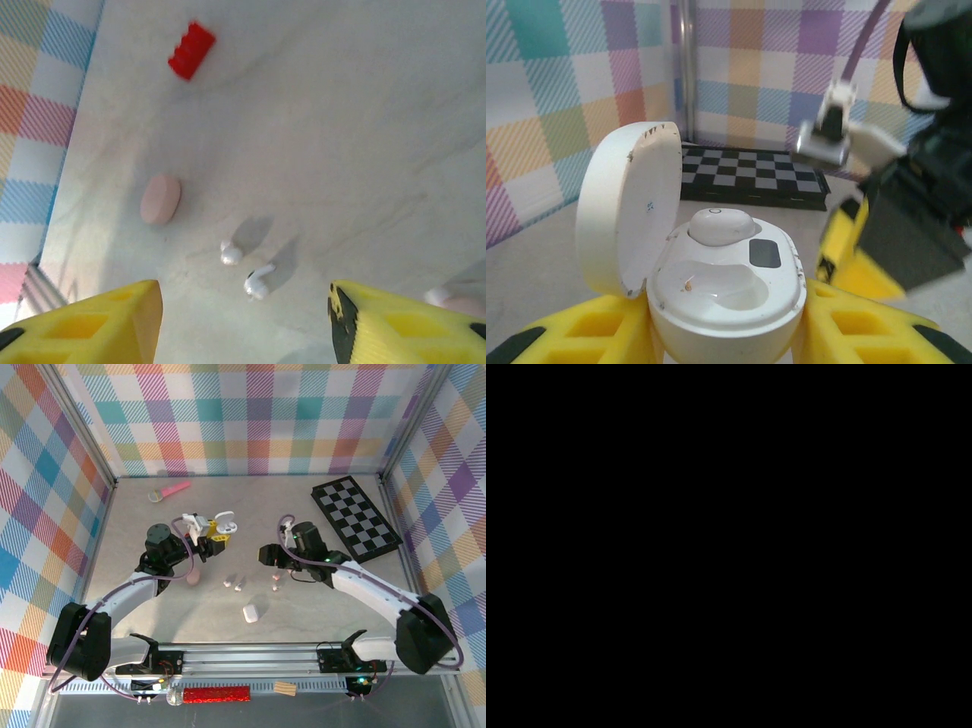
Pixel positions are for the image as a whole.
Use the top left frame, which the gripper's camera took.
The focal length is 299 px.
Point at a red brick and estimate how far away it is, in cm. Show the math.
Location: (191, 50)
Endpoints: (176, 73), (205, 28)
Size in pixels = sqrt((205 - 176)**2 + (73 - 28)**2) = 54 px
True size ~ 6.2 cm
Distance from the camera = focal length * true size / size in pixels = 299 * 6.2 / 54 = 34.3 cm
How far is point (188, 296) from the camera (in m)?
0.314
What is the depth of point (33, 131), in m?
0.601
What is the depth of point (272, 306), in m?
0.249
